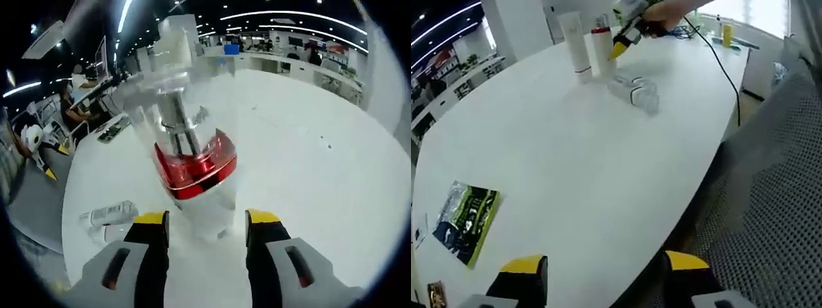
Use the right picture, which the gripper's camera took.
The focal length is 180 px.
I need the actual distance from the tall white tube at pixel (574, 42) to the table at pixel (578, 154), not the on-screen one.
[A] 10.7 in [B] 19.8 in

[A] 10.7 in

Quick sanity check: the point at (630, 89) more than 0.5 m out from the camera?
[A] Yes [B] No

[B] No

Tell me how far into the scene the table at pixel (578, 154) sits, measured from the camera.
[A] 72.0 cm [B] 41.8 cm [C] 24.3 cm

[C] 24.3 cm

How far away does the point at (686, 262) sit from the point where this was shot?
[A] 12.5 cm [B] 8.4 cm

[B] 8.4 cm

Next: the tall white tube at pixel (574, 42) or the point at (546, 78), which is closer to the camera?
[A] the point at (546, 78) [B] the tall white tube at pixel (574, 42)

[B] the tall white tube at pixel (574, 42)

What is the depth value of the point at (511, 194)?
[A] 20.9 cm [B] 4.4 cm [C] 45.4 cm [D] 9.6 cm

[A] 20.9 cm

